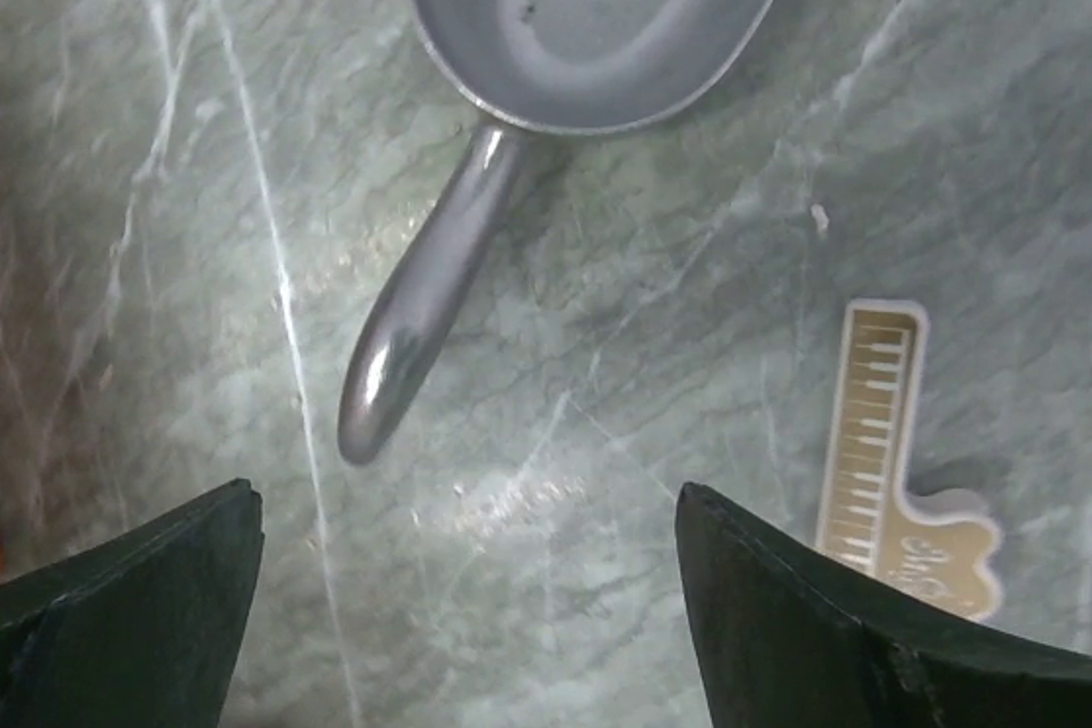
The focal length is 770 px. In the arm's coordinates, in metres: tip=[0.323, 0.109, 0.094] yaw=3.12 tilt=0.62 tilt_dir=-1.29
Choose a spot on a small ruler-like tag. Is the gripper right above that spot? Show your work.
Small ruler-like tag: pixel (932, 544)
Where the gripper would land: (541, 384)
Gap right in the picture ≈ 0.110 m
Gap up in the picture ≈ -0.037 m
Picture right, in the arm's axes = (cos(yaw), sin(yaw)) = (cos(3.12), sin(3.12)) = (-1.000, 0.022)
Picture up, in the arm's axes = (-sin(yaw), cos(yaw)) = (-0.022, -1.000)
Move = gap right × picture right + gap up × picture up = 0.110 × (-1.000, 0.022) + (-0.037) × (-0.022, -1.000) = (-0.109, 0.039) m
New position = tip + move = (0.323, 0.109) + (-0.109, 0.039) = (0.214, 0.148) m
Distance to move = √((-0.109)² + 0.039²) = 0.116 m
Lined up (within 0.02 m)? 0.116 ≥ 0.02, so no
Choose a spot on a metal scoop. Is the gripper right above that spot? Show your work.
Metal scoop: pixel (569, 34)
Where the gripper would land: (541, 384)
Gap right in the picture ≈ 0.006 m
Gap up in the picture ≈ 0.095 m
Picture right, in the arm's axes = (cos(yaw), sin(yaw)) = (cos(3.12), sin(3.12)) = (-1.000, 0.022)
Picture up, in the arm's axes = (-sin(yaw), cos(yaw)) = (-0.022, -1.000)
Move = gap right × picture right + gap up × picture up = 0.006 × (-1.000, 0.022) + 0.095 × (-0.022, -1.000) = (-0.008, -0.095) m
New position = tip + move = (0.323, 0.109) + (-0.008, -0.095) = (0.315, 0.014) m
Distance to move = √((-0.008)² + (-0.095)²) = 0.095 m
Lined up (within 0.02 m)? 0.095 ≥ 0.02, so no
